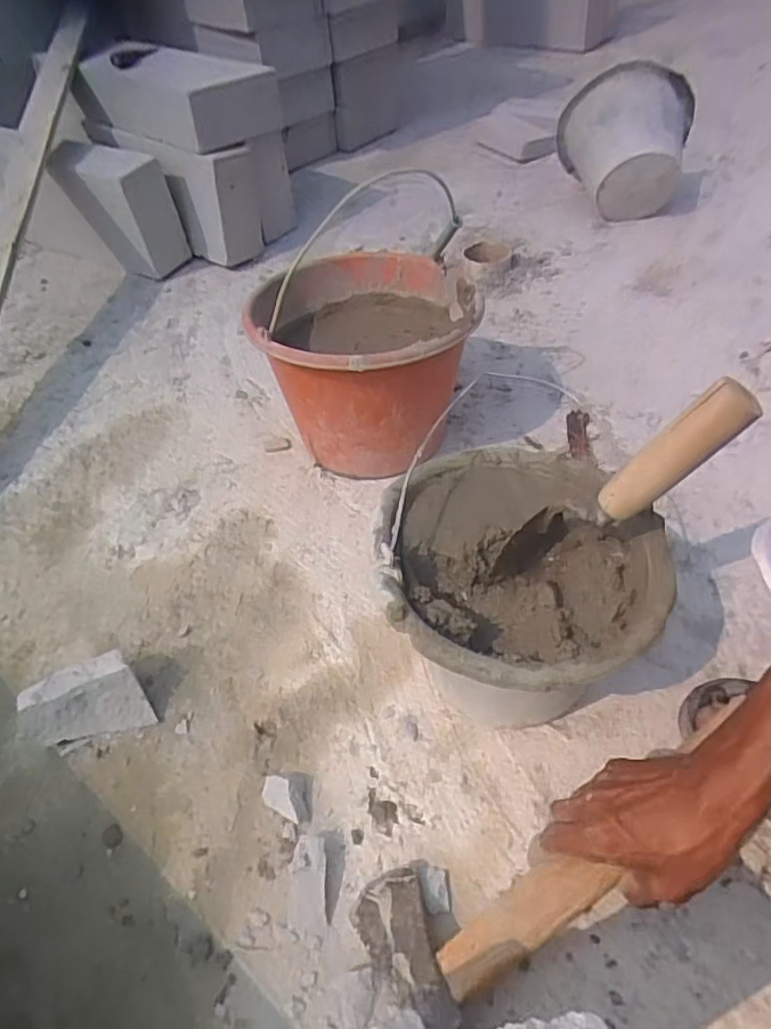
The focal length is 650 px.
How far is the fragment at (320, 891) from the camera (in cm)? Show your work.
Opposite edges: (331, 831), (308, 936)
Physical span: about 8.3 cm
Apparent span = sqrt((331 - 308)^2 + (936 - 831)^2) = 107 px
Distance = focal length * physical span / apparent span = 650 * 8.3 / 107 = 50.4 cm
